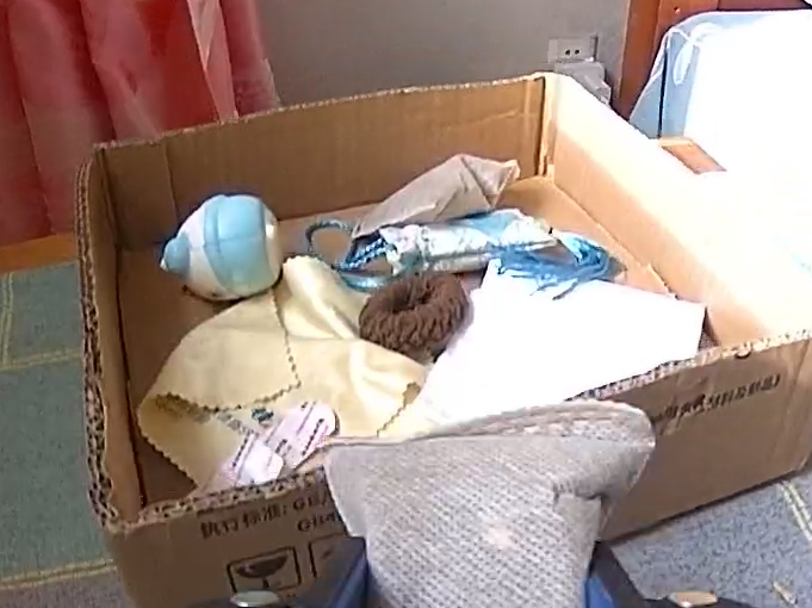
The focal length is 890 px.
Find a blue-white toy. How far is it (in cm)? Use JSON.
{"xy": [225, 247], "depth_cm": 36.3}
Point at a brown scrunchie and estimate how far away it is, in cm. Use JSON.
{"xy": [413, 309], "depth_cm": 36.4}
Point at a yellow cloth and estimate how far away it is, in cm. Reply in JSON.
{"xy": [273, 372], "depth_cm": 33.6}
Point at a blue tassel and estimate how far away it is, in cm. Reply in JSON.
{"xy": [535, 265], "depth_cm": 38.8}
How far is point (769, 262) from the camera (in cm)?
33.0
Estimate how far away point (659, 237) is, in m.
0.405
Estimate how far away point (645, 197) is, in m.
0.407
